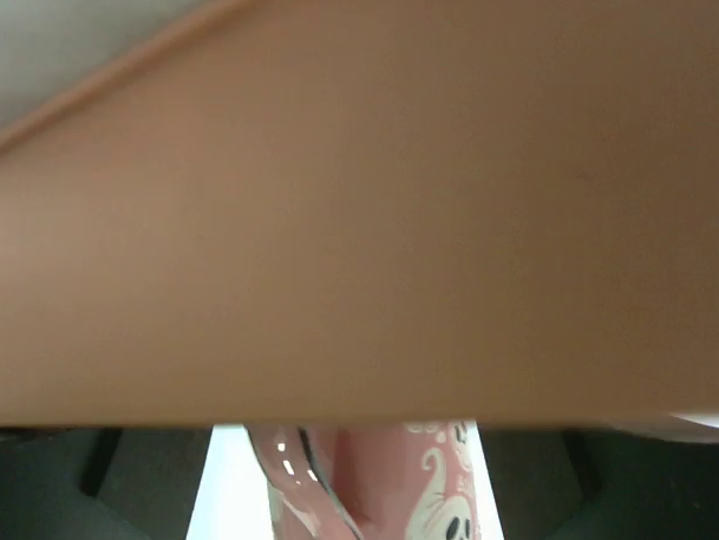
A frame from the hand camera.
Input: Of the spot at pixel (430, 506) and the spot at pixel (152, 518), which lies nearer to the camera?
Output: spot at pixel (152, 518)
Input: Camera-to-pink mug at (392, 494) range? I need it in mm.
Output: 155
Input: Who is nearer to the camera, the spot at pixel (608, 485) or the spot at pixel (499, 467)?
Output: spot at pixel (608, 485)
